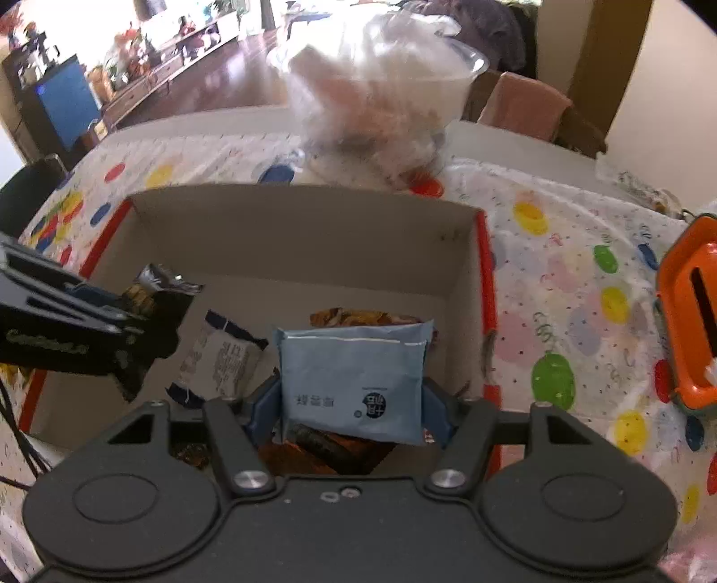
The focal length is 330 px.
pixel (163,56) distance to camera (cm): 208
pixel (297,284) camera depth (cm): 30
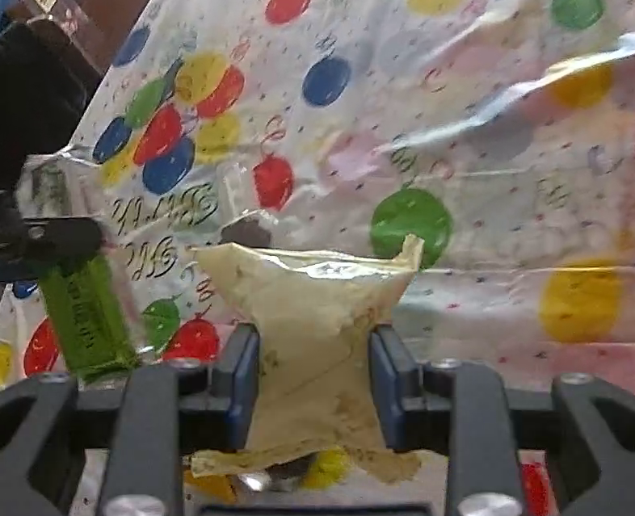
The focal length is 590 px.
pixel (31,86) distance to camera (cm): 67
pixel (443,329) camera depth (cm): 29
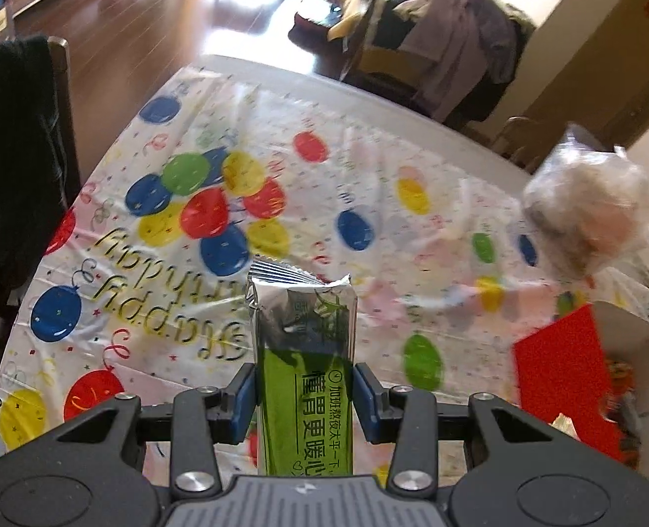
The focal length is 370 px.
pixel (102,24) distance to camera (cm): 168
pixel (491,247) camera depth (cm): 43
